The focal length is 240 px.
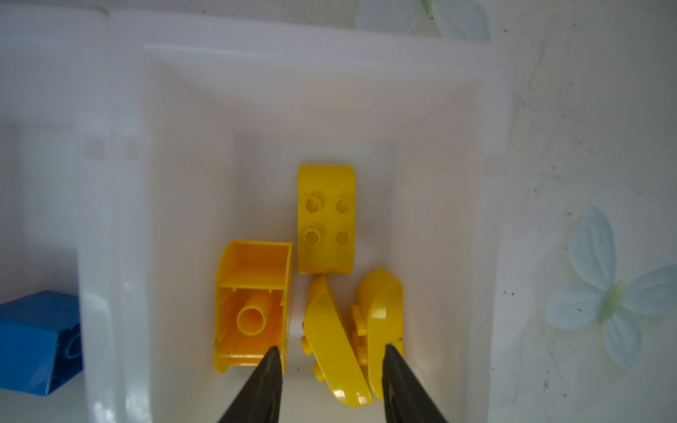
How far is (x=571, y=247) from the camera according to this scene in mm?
172

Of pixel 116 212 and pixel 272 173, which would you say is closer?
pixel 116 212

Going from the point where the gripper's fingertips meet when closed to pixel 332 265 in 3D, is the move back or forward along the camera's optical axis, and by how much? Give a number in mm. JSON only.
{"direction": "forward", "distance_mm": 38}

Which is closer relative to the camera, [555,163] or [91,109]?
[91,109]

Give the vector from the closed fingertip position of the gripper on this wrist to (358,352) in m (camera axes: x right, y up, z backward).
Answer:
(0.013, -0.018, -0.035)

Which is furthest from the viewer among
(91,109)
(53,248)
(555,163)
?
(555,163)

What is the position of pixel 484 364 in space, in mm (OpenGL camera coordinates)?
(59, -53, -92)

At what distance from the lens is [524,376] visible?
18.1 cm

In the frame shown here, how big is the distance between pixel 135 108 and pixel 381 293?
0.125 meters

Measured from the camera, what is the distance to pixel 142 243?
0.083 meters

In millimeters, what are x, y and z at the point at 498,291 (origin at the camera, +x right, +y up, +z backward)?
(119, -48, -170)

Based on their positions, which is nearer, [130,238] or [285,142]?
[130,238]

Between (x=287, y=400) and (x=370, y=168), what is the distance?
0.490 feet

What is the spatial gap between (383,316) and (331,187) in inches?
2.75

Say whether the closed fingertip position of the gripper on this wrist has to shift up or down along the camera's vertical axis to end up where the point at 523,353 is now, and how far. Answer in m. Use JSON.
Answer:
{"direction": "down", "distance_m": 0.043}

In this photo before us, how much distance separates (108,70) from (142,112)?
14mm

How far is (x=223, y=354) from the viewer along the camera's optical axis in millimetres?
113

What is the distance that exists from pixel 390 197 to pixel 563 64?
152 mm

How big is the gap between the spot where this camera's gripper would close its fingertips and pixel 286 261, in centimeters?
5.1

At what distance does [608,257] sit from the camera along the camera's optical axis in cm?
17.7

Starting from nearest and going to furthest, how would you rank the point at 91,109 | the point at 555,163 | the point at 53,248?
the point at 91,109, the point at 53,248, the point at 555,163

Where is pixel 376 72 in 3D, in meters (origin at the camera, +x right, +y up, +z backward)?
(0.016, 0.048, -0.084)

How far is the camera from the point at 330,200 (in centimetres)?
13.0

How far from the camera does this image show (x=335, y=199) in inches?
5.08

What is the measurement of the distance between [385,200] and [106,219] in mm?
132

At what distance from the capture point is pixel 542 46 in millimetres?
163

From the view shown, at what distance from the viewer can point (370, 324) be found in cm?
12.6
